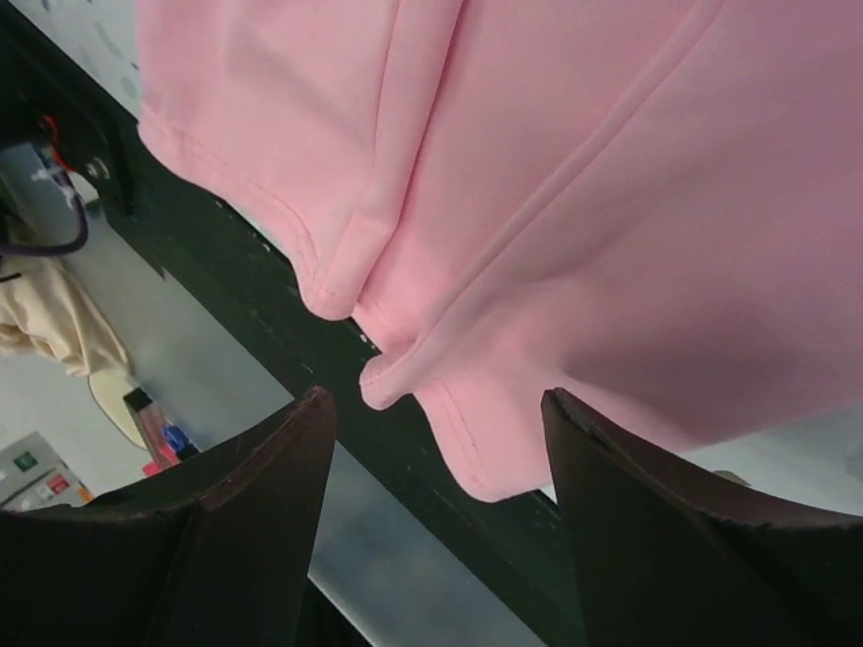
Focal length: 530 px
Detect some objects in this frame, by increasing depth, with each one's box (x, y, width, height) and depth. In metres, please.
1. pink cloth: [139, 0, 724, 500], 0.122 m
2. beige cloth: [0, 257, 129, 119], 0.545 m

